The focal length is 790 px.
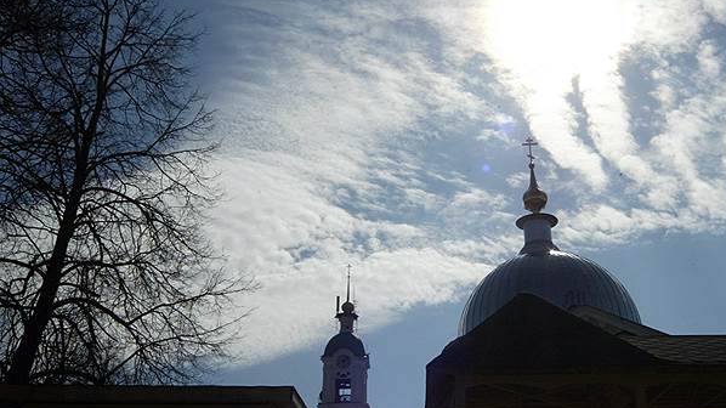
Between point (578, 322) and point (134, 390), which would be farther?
point (578, 322)

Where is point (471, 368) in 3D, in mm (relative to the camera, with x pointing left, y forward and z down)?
(-2026, 14563, 3054)

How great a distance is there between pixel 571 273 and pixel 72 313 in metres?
27.1

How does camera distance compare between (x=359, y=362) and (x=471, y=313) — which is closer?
(x=471, y=313)

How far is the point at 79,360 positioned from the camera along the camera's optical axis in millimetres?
13104

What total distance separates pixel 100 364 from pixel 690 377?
35.4ft

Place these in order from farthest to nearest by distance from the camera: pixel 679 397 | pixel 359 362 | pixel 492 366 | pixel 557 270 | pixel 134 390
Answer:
pixel 359 362, pixel 557 270, pixel 679 397, pixel 492 366, pixel 134 390

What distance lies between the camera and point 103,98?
572 inches

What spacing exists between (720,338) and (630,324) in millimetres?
11722

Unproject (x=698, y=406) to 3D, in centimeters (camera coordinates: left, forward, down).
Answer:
(-797, 1818, 480)

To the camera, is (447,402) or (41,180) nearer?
(41,180)

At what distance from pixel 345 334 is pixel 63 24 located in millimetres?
59247

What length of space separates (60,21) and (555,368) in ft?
34.2

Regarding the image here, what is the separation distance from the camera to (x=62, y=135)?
36.9 feet

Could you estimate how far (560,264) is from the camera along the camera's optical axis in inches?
1456

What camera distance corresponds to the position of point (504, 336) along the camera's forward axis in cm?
1577

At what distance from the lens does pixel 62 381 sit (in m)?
13.0

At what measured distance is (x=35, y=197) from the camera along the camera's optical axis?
1208 cm

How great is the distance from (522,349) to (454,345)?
4.42 ft

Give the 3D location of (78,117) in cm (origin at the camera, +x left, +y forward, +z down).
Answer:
(467, 1358, -143)

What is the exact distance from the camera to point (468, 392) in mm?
16579

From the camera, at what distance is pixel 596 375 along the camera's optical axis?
14743 mm

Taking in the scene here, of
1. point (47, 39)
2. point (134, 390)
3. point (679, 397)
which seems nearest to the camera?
point (47, 39)
